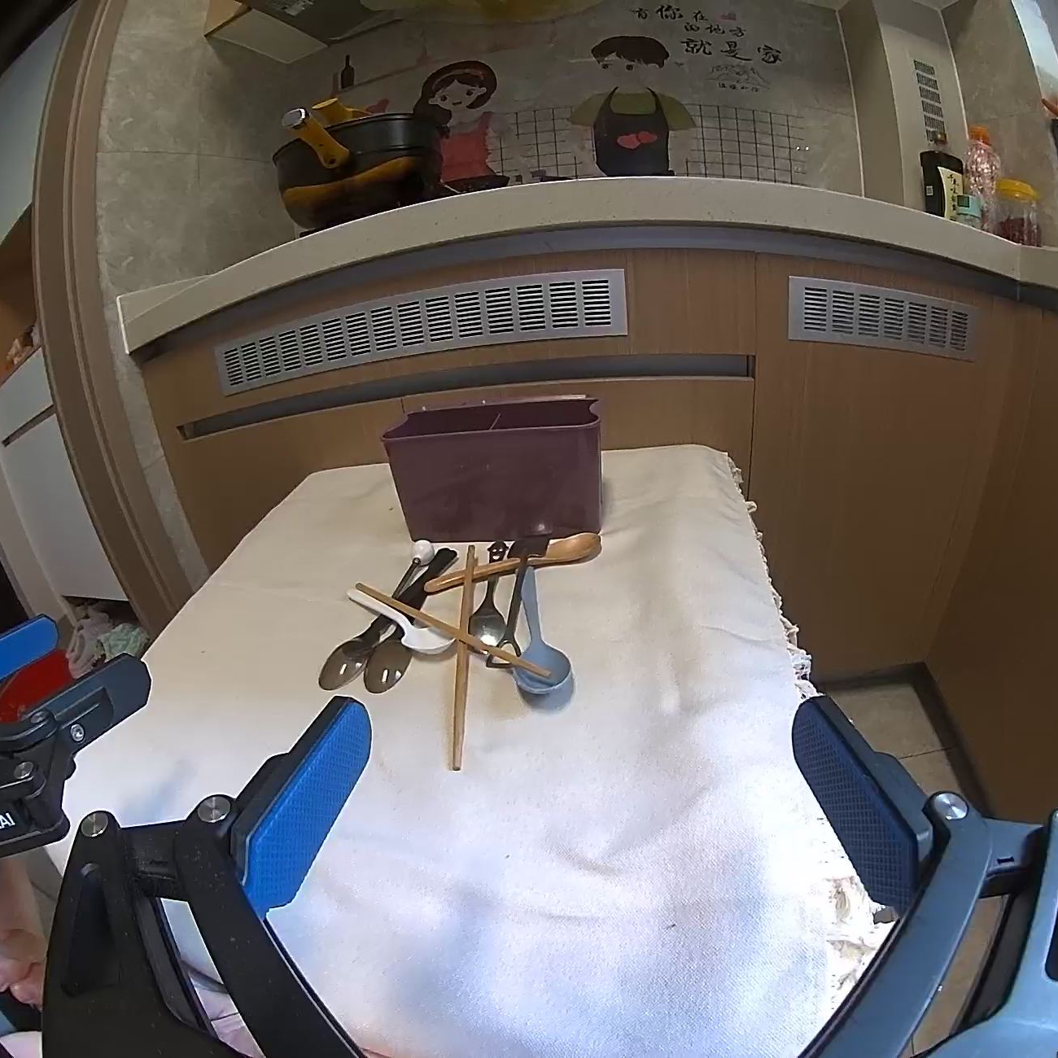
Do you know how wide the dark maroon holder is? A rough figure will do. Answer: About 7 inches
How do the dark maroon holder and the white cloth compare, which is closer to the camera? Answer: The white cloth
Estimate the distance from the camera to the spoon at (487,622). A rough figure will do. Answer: About 13 inches
